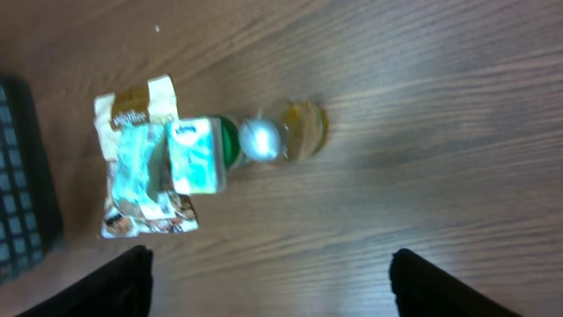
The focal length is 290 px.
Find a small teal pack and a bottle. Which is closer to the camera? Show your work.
Small teal pack: at (194, 133), depth ≈ 28.2 cm
Bottle: at (282, 136), depth ≈ 20.8 cm
Comparison: 20.8 < 28.2
Answer: bottle
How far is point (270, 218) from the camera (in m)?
0.390
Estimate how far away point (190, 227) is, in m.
0.424
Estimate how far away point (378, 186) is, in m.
0.337
